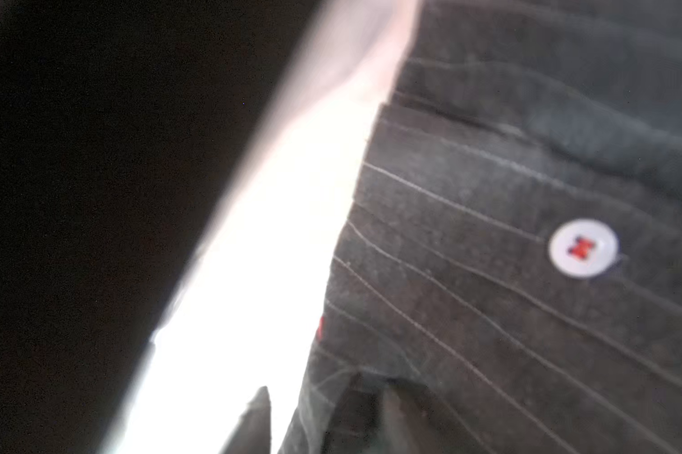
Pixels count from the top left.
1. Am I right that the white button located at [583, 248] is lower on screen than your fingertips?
no
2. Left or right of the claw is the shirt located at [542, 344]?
right
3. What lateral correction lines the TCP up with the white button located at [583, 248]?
0.058 m to the right
